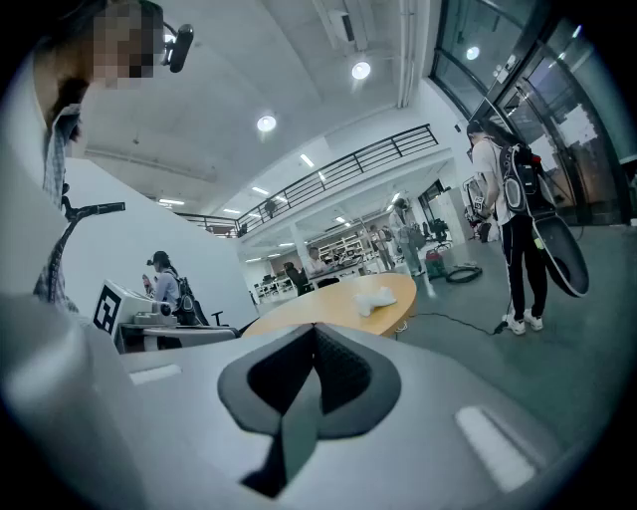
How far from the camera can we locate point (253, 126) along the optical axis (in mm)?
2891

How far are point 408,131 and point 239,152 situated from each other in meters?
4.432

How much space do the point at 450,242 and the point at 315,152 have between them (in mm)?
4575

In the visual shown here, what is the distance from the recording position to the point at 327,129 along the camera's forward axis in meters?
3.496

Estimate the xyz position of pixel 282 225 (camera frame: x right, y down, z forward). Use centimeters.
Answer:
(-100.3, -69.7, 408.7)

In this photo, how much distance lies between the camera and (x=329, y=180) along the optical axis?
3741 millimetres

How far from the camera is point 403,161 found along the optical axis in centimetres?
283.6

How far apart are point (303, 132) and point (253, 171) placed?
6.305 ft

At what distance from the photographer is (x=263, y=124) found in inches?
113.36

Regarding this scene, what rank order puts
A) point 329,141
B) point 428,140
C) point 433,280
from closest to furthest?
point 433,280 < point 428,140 < point 329,141

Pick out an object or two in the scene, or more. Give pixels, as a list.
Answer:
- table [318,307]

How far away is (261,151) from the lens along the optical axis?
11.967 ft

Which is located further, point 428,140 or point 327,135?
point 327,135

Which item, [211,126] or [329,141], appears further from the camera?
[329,141]

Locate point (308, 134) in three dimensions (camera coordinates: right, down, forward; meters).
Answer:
(-0.277, -3.182, 3.530)

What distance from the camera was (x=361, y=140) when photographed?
331.7 cm

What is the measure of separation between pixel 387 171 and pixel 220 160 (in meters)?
4.471

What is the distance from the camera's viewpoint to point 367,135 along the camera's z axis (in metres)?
3.232
